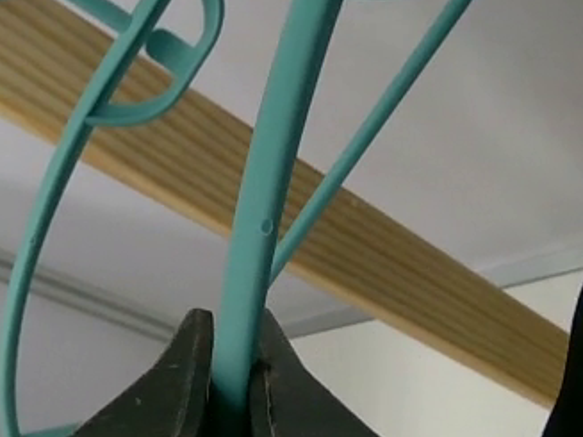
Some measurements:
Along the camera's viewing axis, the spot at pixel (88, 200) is 69.2 cm out.
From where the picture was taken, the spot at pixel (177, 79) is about 22.1 cm away.
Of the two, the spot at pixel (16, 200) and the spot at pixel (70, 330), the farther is the spot at pixel (70, 330).
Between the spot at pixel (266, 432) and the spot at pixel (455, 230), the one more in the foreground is the spot at pixel (266, 432).
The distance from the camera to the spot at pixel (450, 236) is 66.5 cm.
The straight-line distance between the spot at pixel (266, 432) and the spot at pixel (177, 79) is 15.8 cm.
